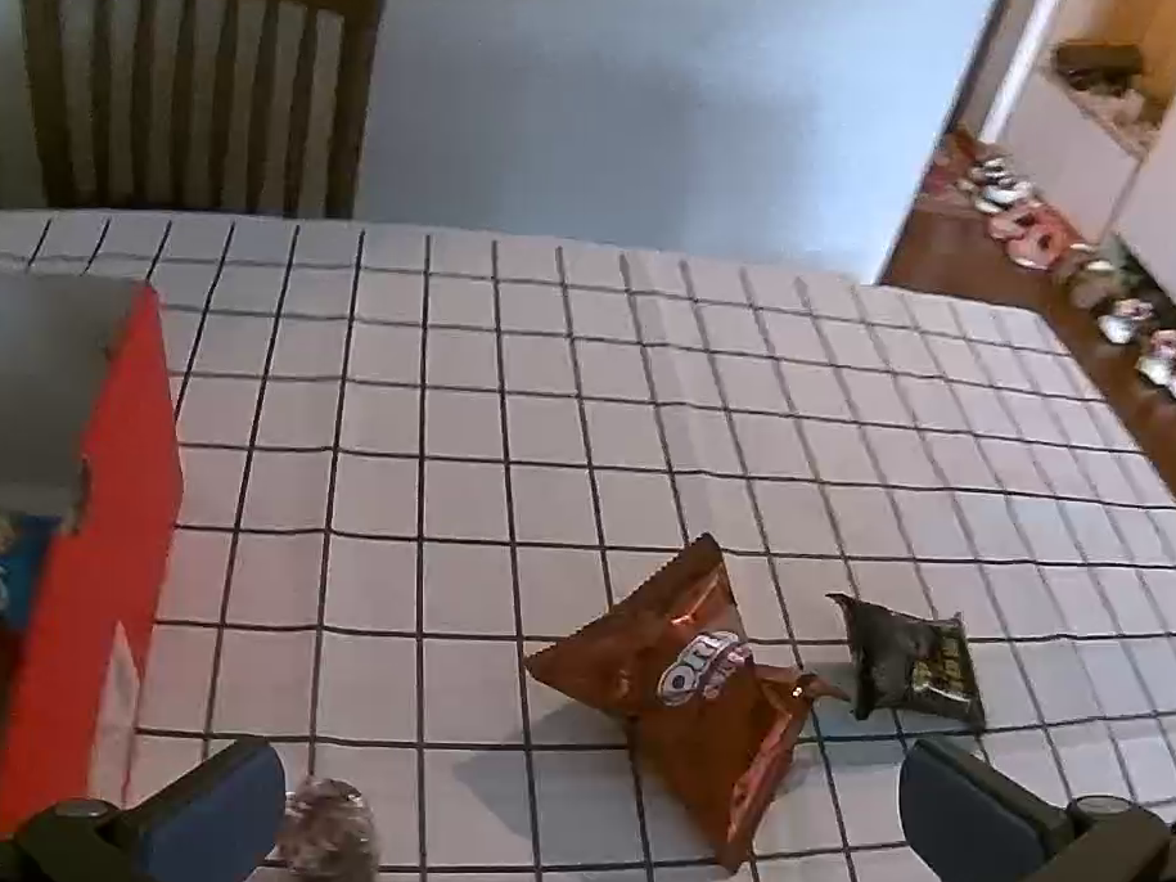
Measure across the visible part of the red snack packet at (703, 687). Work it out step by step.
Actual span ≈ 8.1 cm
Endpoints: (619, 603), (786, 770)
Span in pixels = sqrt((786 - 619)^2 + (770 - 603)^2) = 236 px
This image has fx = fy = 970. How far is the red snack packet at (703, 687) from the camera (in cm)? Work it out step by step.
Depth = focal length * actual span / span in pixels = 970 * 8.1 / 236 = 33.3 cm
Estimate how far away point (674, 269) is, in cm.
55.1
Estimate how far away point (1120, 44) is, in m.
2.411
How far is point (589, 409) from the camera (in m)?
0.453
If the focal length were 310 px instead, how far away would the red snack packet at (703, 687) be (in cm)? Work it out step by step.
Depth = focal length * actual span / span in pixels = 310 * 8.1 / 236 = 10.6 cm
